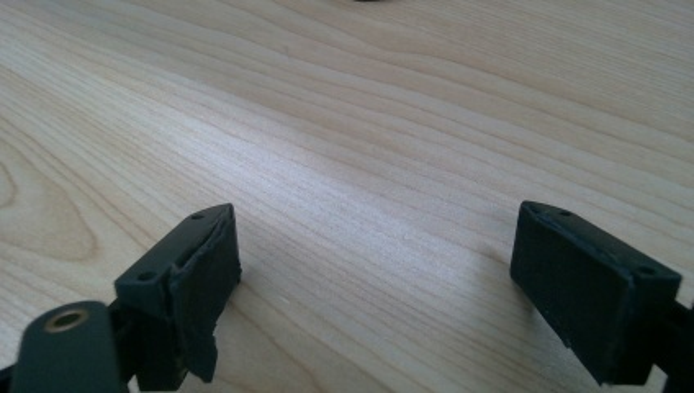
the surface at (x=225, y=17) camera range (centimeters) ... 15.8
the surface at (x=405, y=272) camera distance (centimeters) ... 10.2
viewer distance to the surface at (x=539, y=63) (centimeters) ... 14.2
more distant of the surface at (x=387, y=23) / the surface at (x=586, y=256) ... surface at (x=387, y=23)
depth of the surface at (x=117, y=266) (centimeters) ... 10.3
straight-line distance the surface at (x=218, y=266) to the surface at (x=225, y=17) (centimeters) ... 12.8
estimated 3D distance, the surface at (x=539, y=63) to the surface at (x=405, y=272) (centimeters) ... 10.5
the surface at (x=218, y=266) z distance from camera (centimeters) ... 7.6
